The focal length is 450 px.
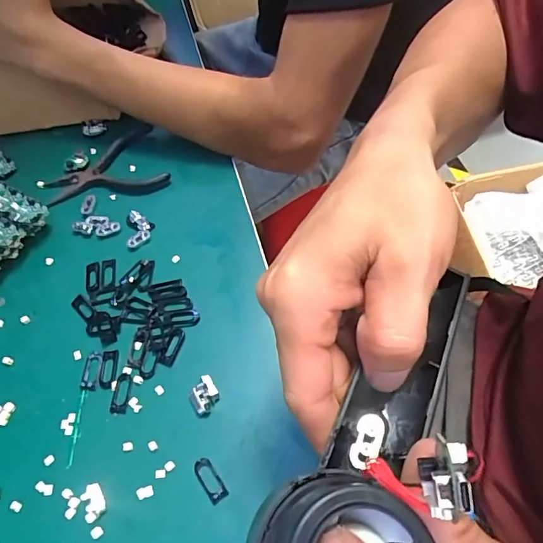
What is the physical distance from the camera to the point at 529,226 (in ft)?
2.661

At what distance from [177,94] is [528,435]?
1.268 ft

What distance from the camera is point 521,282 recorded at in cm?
84.6

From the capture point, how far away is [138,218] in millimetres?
395

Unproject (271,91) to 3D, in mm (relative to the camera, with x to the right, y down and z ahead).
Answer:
(0, -156, 389)

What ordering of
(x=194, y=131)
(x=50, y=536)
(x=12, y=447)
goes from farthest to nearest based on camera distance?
(x=194, y=131)
(x=12, y=447)
(x=50, y=536)

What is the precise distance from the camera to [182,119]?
1.341ft

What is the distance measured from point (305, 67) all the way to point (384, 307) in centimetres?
28.0

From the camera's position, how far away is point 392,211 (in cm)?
17.2

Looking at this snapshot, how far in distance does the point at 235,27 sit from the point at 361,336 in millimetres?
767

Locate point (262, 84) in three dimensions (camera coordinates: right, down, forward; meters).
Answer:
(-0.007, -0.164, 0.392)

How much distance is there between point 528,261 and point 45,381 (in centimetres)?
84.4

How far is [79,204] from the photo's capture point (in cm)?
41.4

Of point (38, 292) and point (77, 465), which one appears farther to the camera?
point (38, 292)

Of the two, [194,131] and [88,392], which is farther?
[194,131]

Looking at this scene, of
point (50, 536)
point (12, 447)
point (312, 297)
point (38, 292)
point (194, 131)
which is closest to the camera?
point (312, 297)

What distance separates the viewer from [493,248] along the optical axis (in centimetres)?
87.7

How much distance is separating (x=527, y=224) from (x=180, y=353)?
729 mm

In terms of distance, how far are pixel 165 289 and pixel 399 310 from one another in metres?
0.238

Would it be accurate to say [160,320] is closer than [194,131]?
Yes

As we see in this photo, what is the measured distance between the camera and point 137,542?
27.6 centimetres

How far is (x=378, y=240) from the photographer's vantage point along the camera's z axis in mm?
168

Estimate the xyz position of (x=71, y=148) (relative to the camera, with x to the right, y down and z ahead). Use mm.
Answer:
(-203, -124, 452)
